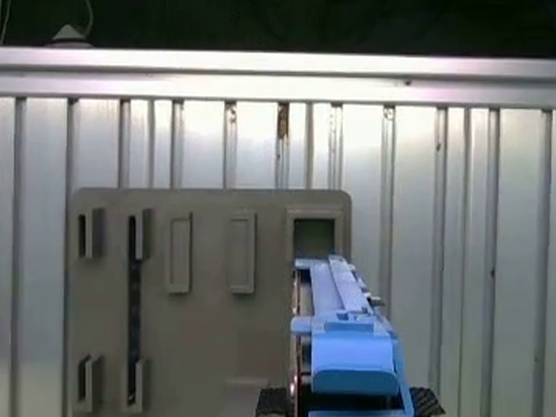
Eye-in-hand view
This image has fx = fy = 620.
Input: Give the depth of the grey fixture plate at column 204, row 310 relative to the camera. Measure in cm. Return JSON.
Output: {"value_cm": 46.6}
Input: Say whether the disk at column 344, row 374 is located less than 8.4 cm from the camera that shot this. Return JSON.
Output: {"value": false}
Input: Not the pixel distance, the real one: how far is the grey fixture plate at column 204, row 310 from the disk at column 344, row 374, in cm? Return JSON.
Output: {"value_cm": 35.1}
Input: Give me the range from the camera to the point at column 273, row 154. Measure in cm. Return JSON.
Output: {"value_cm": 46.7}
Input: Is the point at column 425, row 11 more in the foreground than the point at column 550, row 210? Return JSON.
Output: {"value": false}
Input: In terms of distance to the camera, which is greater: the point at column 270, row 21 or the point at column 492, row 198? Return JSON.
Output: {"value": "point at column 270, row 21"}
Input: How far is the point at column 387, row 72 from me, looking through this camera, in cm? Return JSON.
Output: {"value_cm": 45.9}
